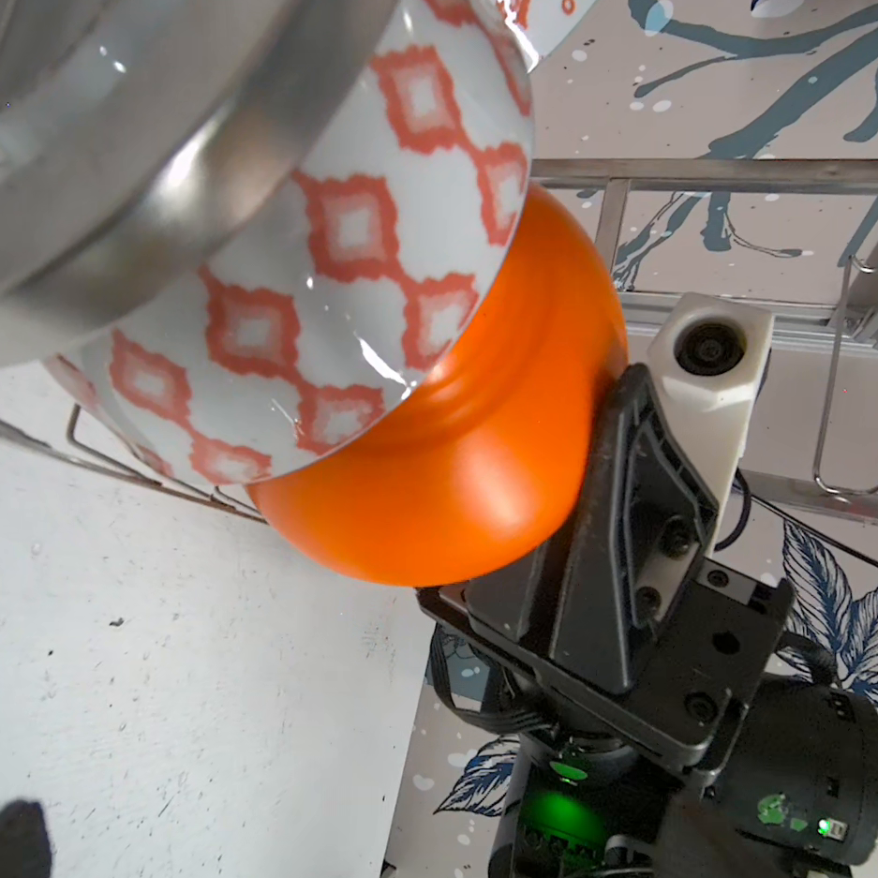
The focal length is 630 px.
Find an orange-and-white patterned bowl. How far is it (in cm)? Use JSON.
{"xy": [330, 257], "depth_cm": 9.3}
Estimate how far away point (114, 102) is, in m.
0.06
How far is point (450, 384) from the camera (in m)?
0.13
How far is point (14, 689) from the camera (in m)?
0.22
